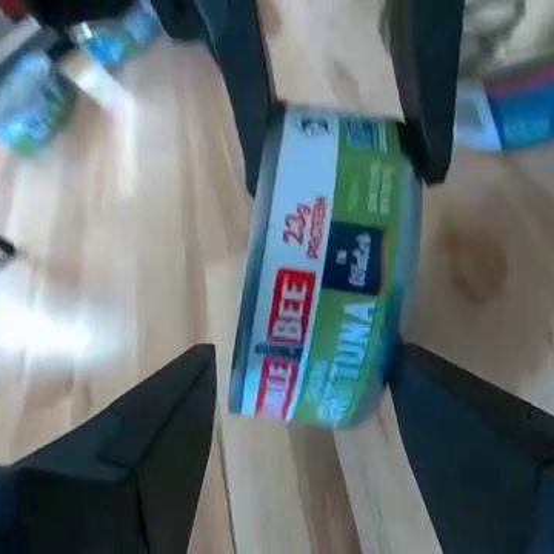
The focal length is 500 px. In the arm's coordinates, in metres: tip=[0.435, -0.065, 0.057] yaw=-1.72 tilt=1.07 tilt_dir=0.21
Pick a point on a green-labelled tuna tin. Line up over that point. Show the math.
Green-labelled tuna tin: at (337, 208)
Spot straight below the gripper: (309, 368)
Error right in the picture ≈ 0.019 m
Error up in the picture ≈ 0.020 m
Picture right, in the arm's axes = (cos(yaw), sin(yaw)) = (cos(-1.72), sin(-1.72)) = (-0.149, -0.989)
Picture up, in the arm's axes = (-sin(yaw), cos(yaw)) = (0.989, -0.149)
Move = error right * picture right + error up * picture up = 0.019 * (-0.149, -0.989) + 0.020 * (0.989, -0.149) = (0.017, -0.022) m
New position = tip + move = (0.435, -0.065) + (0.017, -0.022) = (0.452, -0.087) m
Distance to move = sqrt(0.017^2 + (-0.022)^2) = 0.028 m
Lined up to begin with (within 0.02 m)? 0.028 >= 0.02, so no
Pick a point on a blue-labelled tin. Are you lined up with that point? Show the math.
Blue-labelled tin: at (531, 100)
Spot straight below the gripper: (309, 368)
Error right in the picture ≈ 0.066 m
Error up in the picture ≈ 0.089 m
Picture right, in the arm's axes = (cos(yaw), sin(yaw)) = (cos(-1.72), sin(-1.72)) = (-0.149, -0.989)
Picture up, in the arm's axes = (-sin(yaw), cos(yaw)) = (0.989, -0.149)
Move = error right * picture right + error up * picture up = 0.066 * (-0.149, -0.989) + 0.089 * (0.989, -0.149) = (0.078, -0.079) m
New position = tip + move = (0.435, -0.065) + (0.078, -0.079) = (0.513, -0.144) m
Distance to move = sqrt(0.078^2 + (-0.079)^2) = 0.111 m
Lined up (within 0.02 m)? 0.111 >= 0.02, so no
